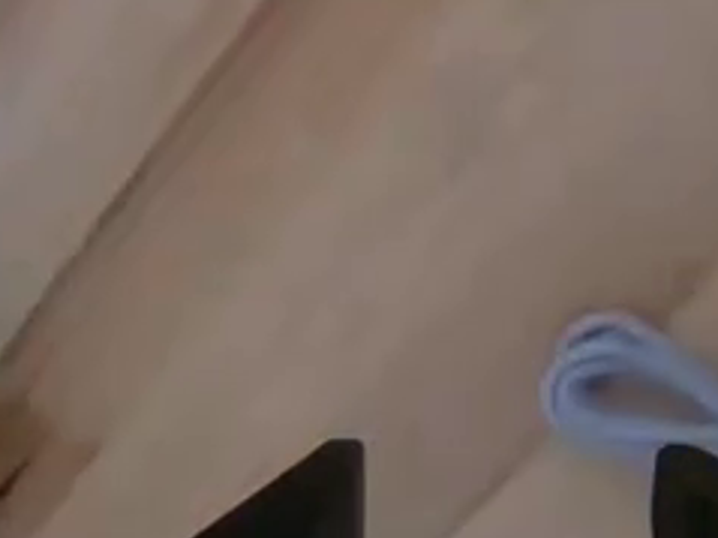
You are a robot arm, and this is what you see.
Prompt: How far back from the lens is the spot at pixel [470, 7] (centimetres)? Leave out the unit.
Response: 24.1

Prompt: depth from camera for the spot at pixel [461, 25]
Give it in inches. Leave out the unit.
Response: 9.5

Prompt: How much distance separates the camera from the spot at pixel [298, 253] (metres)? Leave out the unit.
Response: 0.263

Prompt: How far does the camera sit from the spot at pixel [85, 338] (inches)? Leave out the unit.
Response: 11.5

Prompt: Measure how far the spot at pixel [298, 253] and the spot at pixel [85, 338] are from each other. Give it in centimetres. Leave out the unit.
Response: 7.5

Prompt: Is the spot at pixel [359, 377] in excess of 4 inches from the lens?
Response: yes

